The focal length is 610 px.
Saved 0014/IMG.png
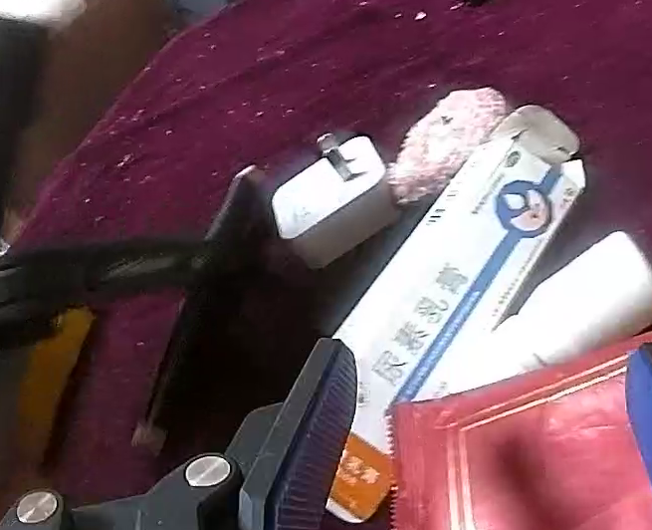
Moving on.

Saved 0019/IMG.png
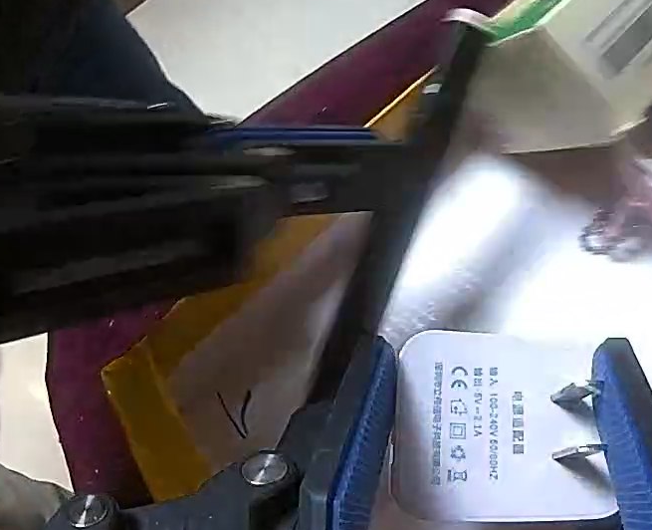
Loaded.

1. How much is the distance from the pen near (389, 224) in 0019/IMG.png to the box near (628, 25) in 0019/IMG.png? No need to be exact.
roughly 0.09 metres
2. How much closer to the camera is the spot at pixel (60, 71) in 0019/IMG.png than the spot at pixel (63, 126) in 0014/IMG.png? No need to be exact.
0.80 metres
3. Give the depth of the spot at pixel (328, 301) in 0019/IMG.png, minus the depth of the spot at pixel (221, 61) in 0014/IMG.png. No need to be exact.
-0.34 metres
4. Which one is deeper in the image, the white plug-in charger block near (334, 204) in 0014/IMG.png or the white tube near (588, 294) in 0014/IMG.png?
the white plug-in charger block
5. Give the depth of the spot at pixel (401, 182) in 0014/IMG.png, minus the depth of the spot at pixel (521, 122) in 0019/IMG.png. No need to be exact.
0.05 metres
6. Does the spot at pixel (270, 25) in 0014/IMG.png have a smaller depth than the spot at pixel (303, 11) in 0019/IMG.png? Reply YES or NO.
YES
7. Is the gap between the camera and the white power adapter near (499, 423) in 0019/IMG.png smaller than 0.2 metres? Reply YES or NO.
YES
